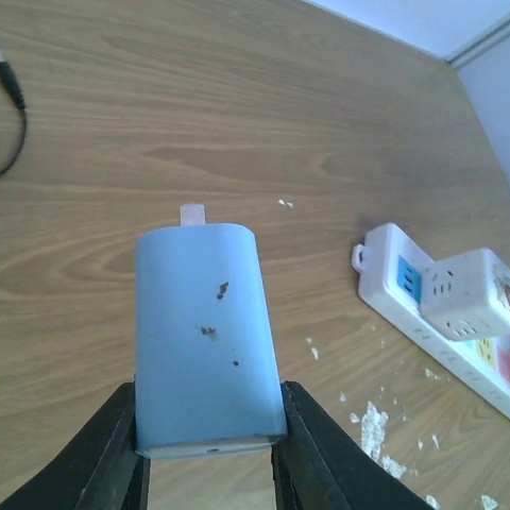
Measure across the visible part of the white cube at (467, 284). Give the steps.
Real size ≈ 7.2 cm
Edge pixels: (463, 254), (476, 338)
Apparent size = √((476 - 463)² + (338 - 254)²) = 85 px
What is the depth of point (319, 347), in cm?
31.5
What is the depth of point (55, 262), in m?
0.22
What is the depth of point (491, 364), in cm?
40.2
